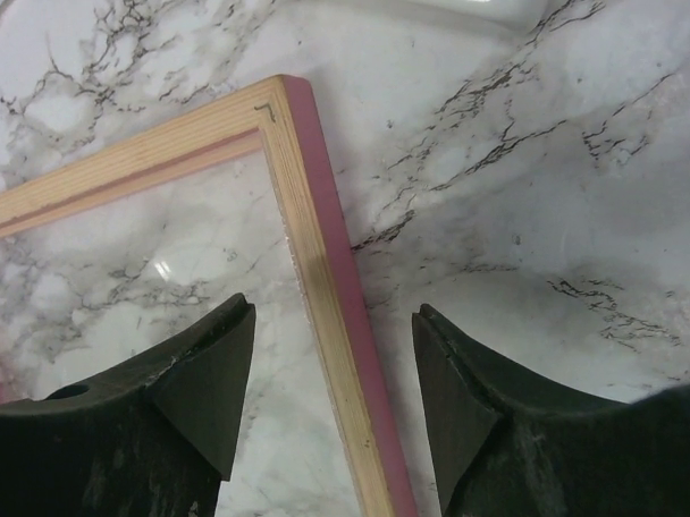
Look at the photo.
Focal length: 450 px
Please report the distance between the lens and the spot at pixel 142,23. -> 20 cm
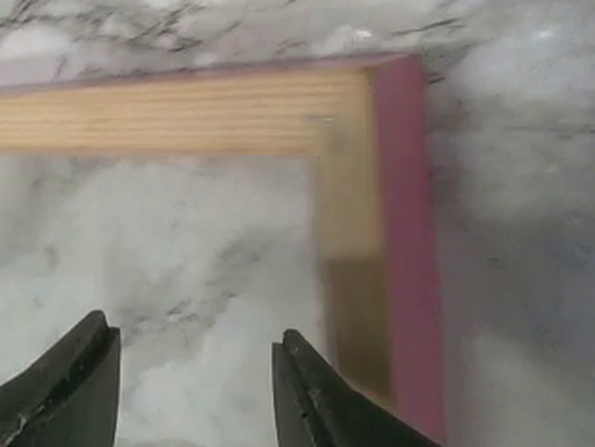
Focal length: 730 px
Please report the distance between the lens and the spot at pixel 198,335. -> 20 cm
